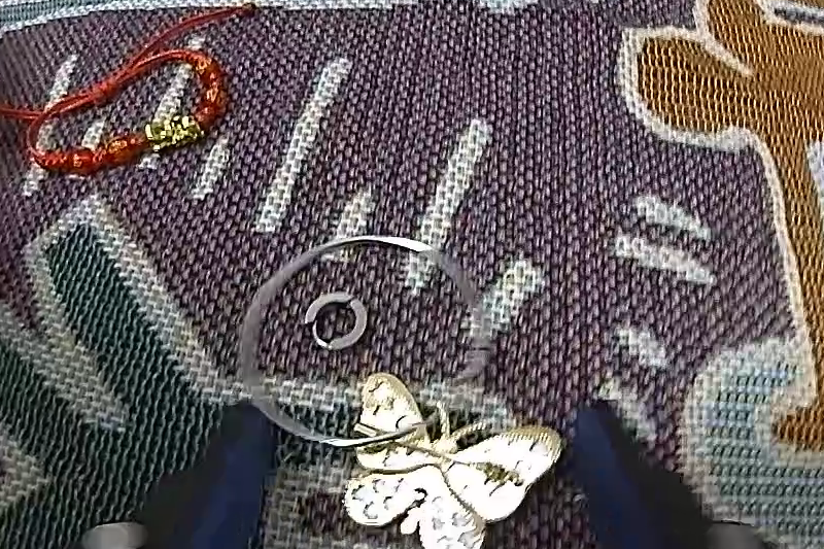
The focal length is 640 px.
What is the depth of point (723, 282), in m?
0.14
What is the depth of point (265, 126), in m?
0.17
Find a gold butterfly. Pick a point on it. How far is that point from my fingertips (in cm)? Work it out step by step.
Where the fingertips would meet: pixel (423, 429), depth ≈ 12.9 cm
Gold butterfly: pixel (445, 491), depth ≈ 11.6 cm
Forward = object depth - fingertip depth = 11.6 - 12.9 = -1.3 cm
Right of the fingertips ≈ 0.4 cm
Down from the fingertips ≈ 0.9 cm
Distance = sqrt(forward^2 + right^2 + down^2) = sqrt((-1.3)^2 + 0.4^2 + 0.9^2) = 1.6 cm
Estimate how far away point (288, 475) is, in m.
0.12
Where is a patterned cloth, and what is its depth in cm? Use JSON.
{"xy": [611, 45], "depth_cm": 17.9}
